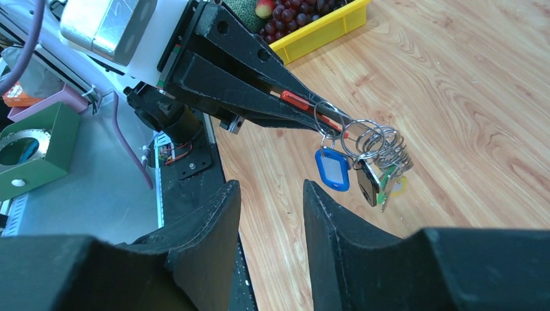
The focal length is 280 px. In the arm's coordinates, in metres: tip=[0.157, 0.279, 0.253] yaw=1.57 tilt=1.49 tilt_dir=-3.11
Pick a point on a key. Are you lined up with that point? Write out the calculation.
Key: pixel (367, 178)
Going straight down, the gripper lands at: (329, 276)
Offset right in the picture ~ 0.056 m
Offset up in the picture ~ 0.015 m
Picture right, in the arm's axes = (cos(yaw), sin(yaw)) = (cos(1.57), sin(1.57)) = (0.001, 1.000)
Picture up, in the arm's axes = (-sin(yaw), cos(yaw)) = (-1.000, 0.001)
Move = offset right * picture right + offset up * picture up = 0.056 * (0.001, 1.000) + 0.015 * (-1.000, 0.001) = (-0.015, 0.056) m
New position = tip + move = (0.157, 0.279) + (-0.015, 0.056) = (0.142, 0.335) m
Distance to move = sqrt((-0.015)**2 + 0.056**2) = 0.058 m
Lined up (within 0.02 m)? 0.058 >= 0.02, so no
